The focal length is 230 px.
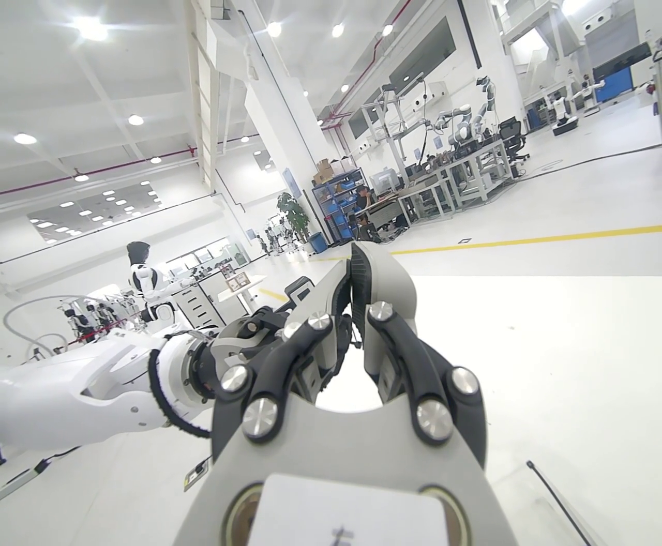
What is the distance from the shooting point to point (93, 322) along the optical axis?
417.1 centimetres

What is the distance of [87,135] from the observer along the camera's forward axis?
4.91 m

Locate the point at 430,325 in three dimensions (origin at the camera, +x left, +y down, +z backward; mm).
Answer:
(-177, 157, -511)

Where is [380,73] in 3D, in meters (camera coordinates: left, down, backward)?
(-0.817, -4.962, -6.263)

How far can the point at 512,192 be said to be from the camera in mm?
3422

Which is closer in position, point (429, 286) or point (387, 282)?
point (387, 282)

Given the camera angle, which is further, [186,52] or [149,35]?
[186,52]

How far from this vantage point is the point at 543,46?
4907mm

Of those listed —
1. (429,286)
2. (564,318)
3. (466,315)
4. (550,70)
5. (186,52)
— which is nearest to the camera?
(564,318)

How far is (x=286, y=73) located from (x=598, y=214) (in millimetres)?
5297

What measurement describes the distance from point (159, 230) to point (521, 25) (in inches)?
390.93

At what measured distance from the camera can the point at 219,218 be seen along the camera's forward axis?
688.6cm

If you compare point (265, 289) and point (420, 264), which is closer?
point (420, 264)

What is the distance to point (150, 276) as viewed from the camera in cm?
230.3

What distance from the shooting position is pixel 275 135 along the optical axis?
174.03 inches

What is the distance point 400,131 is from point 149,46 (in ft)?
15.60

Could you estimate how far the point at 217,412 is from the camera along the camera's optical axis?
0.204ft

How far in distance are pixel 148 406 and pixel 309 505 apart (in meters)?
0.29

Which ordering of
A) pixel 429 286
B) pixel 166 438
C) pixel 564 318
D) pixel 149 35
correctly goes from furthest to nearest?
1. pixel 149 35
2. pixel 166 438
3. pixel 429 286
4. pixel 564 318

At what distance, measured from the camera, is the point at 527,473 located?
235mm

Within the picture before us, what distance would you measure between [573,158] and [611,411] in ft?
15.44

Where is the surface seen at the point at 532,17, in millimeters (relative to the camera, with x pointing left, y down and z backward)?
(-3801, -4964, -4790)

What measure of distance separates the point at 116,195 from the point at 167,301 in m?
5.92
